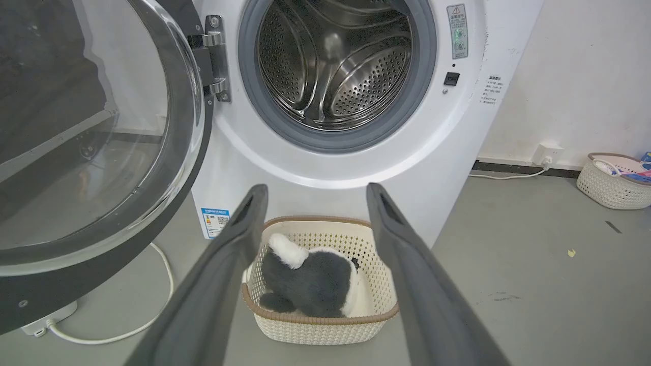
(1) Give me the range from the camera to pixel (350, 147).
Solution: The distance between the lens and pixel (350, 147) is 20.2 inches.
(2) Along the viewing direction, how far away is pixel (185, 165)?
Solution: Seen from the camera, pixel (185, 165) lies at a depth of 12.3 inches.
(3) What margin of depth does pixel (537, 162) have over pixel (321, 128)?
Solution: Subtracting the depth of pixel (321, 128) from that of pixel (537, 162) gives 21.3 inches.
(4) How far does pixel (597, 117) lie from the point of view of this shot?
Solution: Seen from the camera, pixel (597, 117) lies at a depth of 38.3 inches.
(5) At what distance from the camera does pixel (138, 293) appear?
Solution: Relative to the camera, pixel (138, 293) sits at a depth of 22.0 inches.
(6) Checking: how far is pixel (416, 73) from my camera right now?
Solution: The camera sees pixel (416, 73) at a depth of 17.0 inches.
